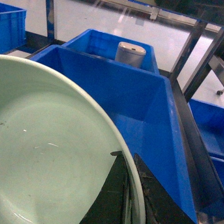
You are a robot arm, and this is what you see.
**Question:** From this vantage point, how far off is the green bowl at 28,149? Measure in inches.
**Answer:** The green bowl at 28,149 sits about 4.5 in away.

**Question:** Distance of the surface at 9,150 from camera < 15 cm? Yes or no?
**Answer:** yes

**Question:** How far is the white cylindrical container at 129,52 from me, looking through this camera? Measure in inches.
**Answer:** Approximately 32.8 in.

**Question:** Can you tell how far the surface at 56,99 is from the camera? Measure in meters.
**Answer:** 0.102 m, roughly.

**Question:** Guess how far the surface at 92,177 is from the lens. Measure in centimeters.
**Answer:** I'd estimate 10.6 cm.

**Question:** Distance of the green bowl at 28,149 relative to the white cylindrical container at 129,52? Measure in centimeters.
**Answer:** ~78.5 cm

